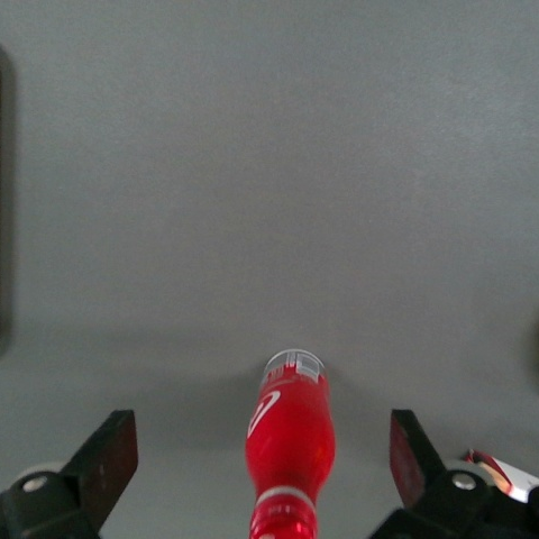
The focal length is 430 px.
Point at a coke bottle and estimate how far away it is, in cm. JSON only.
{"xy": [289, 449], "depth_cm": 22.3}
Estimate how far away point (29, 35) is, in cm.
32.9
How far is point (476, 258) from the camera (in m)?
0.342
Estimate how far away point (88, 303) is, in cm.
35.3
